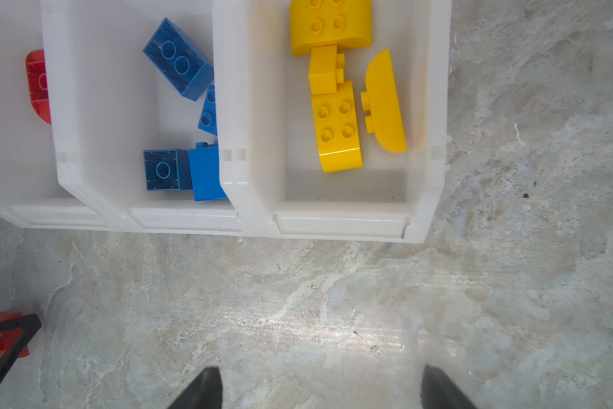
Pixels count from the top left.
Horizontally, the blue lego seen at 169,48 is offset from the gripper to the left.
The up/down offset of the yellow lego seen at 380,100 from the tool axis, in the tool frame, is 6 centimetres up.
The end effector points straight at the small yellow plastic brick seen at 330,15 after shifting 1 centimetre right and 11 centimetres up.
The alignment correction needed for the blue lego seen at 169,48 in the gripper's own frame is 12 centimetres left and 9 centimetres up.
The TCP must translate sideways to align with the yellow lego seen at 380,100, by 4 centimetres right.
